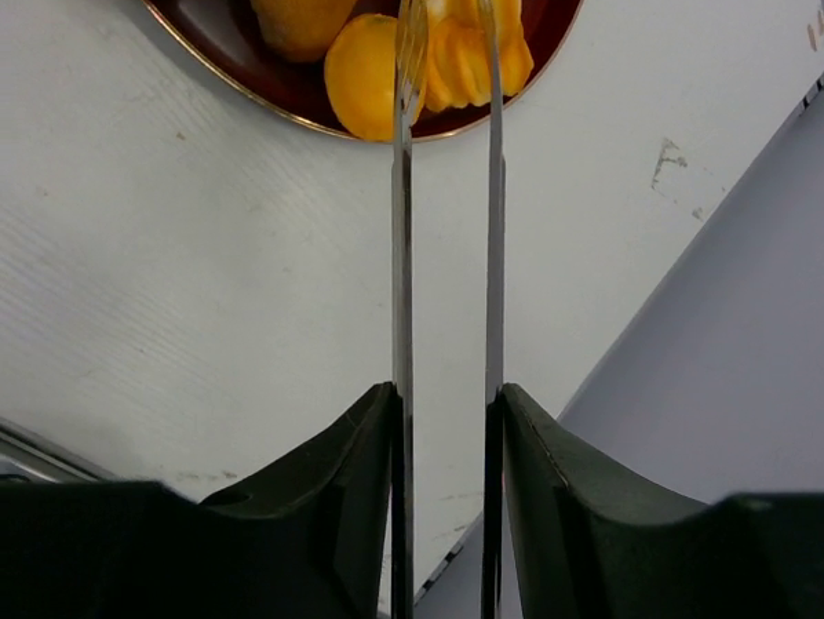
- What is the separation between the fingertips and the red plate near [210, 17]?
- Roughly 22.6 cm
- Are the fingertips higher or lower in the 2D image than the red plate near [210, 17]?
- Lower
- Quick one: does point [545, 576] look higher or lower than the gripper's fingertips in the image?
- Lower
